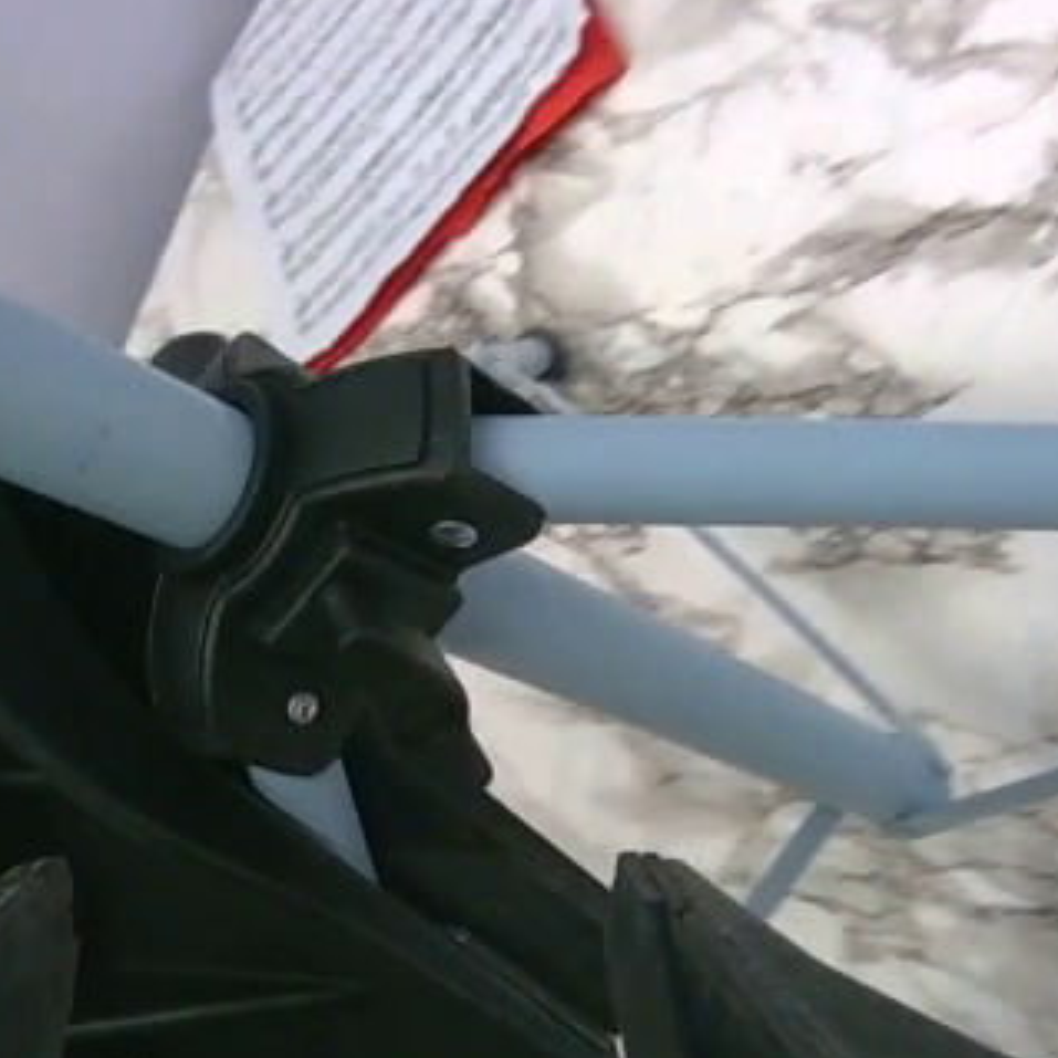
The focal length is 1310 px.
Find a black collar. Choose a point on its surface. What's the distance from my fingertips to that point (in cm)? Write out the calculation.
Where the fingertips would meet: pixel (350, 886), depth ≈ 14.9 cm
Black collar: pixel (326, 558), depth ≈ 15.6 cm
Ahead = object depth - fingertip depth = 15.6 - 14.9 = 0.7 cm
Right of the fingertips ≈ -0.3 cm
Down from the fingertips ≈ -3.8 cm
Straight-line distance = √(ahead² + right² + down²) = √(0.7² + (-0.3)² + (-3.8)²) = 3.9 cm
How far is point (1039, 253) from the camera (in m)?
0.350
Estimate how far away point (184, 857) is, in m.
0.171
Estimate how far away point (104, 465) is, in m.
0.147
